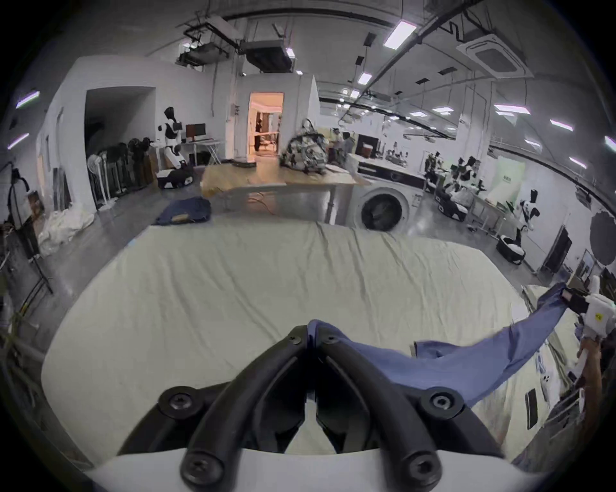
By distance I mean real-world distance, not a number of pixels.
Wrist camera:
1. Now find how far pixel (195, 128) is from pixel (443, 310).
It's about 589 centimeters.
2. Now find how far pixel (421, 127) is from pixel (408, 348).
It's about 852 centimeters.
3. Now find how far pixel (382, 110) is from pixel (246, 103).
It's about 513 centimeters.
